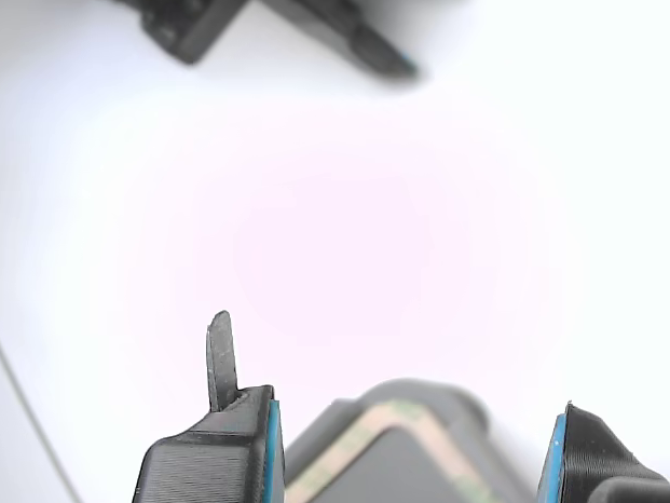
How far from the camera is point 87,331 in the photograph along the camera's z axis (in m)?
0.48

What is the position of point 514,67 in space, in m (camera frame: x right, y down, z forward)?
(0.096, -0.099, 0.379)

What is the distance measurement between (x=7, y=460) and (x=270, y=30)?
36.8 centimetres

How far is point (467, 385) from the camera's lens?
0.36 meters

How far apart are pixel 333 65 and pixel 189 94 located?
10.6 centimetres

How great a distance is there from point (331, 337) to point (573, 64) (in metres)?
0.20

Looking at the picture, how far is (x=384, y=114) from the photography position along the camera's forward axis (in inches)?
16.06

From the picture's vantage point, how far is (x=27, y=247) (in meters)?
0.52

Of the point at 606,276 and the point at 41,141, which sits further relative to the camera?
the point at 41,141

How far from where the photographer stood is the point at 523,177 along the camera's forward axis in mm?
366

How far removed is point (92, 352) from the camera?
471mm

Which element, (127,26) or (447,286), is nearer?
(447,286)

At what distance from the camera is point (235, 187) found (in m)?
0.44

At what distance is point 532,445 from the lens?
339mm

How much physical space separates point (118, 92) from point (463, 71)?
0.26 meters

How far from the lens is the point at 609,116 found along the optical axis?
350 millimetres

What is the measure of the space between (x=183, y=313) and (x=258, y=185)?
89mm

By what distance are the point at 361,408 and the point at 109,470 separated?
0.22 metres

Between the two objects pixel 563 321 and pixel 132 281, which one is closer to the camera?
pixel 563 321

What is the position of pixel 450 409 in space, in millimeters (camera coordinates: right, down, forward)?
(48, 66, 305)

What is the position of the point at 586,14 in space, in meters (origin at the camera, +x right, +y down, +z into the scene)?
(0.136, -0.130, 0.363)
